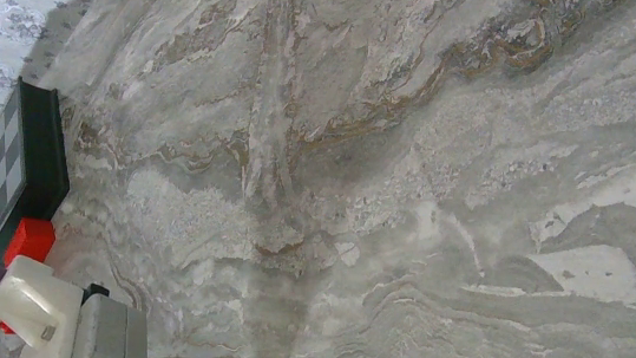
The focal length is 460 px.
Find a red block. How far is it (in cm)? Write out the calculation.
Position in the image: (33, 240)
Edges: (13, 236), (46, 253)
Span in the image = sqrt((46 - 13)**2 + (253 - 236)**2) = 37 px
Physical span ~ 3.9 cm
Depth = focal length * physical span / span in the image = 460 * 3.9 / 37 = 48.5 cm
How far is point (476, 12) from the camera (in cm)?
21.2
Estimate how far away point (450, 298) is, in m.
0.197
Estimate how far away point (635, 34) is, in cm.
16.8
